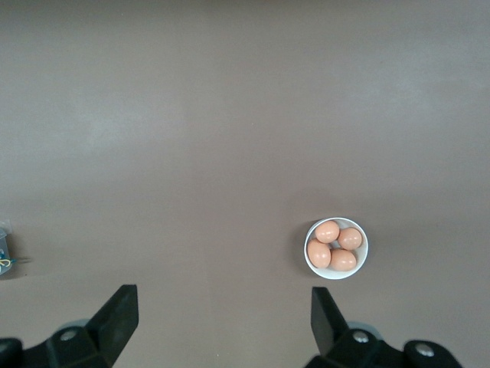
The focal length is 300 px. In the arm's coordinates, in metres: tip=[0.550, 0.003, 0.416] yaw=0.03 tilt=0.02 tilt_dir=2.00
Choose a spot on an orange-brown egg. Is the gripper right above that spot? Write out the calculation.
Orange-brown egg: at (318, 251)
Where the gripper would land: (241, 195)
Error right in the picture ≈ 0.141 m
Error up in the picture ≈ -0.099 m
Picture right, in the arm's axes = (cos(yaw), sin(yaw)) = (cos(0.03), sin(0.03)) = (1.000, 0.030)
Picture up, in the arm's axes = (-sin(yaw), cos(yaw)) = (-0.030, 1.000)
Move = error right × picture right + error up × picture up = 0.141 × (1.000, 0.030) + (-0.099) × (-0.030, 1.000) = (0.144, -0.095) m
Goal = tip + move = (0.550, 0.003) + (0.144, -0.095) = (0.694, -0.092) m
Distance to move = √(0.144² + (-0.095)²) = 0.173 m
Lined up (within 0.02 m)? 0.173 ≥ 0.02, so no
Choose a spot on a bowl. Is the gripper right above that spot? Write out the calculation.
Bowl: at (327, 272)
Where the gripper would land: (241, 195)
Error right in the picture ≈ 0.159 m
Error up in the picture ≈ -0.142 m
Picture right, in the arm's axes = (cos(yaw), sin(yaw)) = (cos(0.03), sin(0.03)) = (1.000, 0.030)
Picture up, in the arm's axes = (-sin(yaw), cos(yaw)) = (-0.030, 1.000)
Move = error right × picture right + error up × picture up = 0.159 × (1.000, 0.030) + (-0.142) × (-0.030, 1.000) = (0.163, -0.137) m
Goal = tip + move = (0.550, 0.003) + (0.163, -0.137) = (0.713, -0.134) m
Distance to move = √(0.163² + (-0.137)²) = 0.213 m
Lined up (within 0.02 m)? 0.213 ≥ 0.02, so no
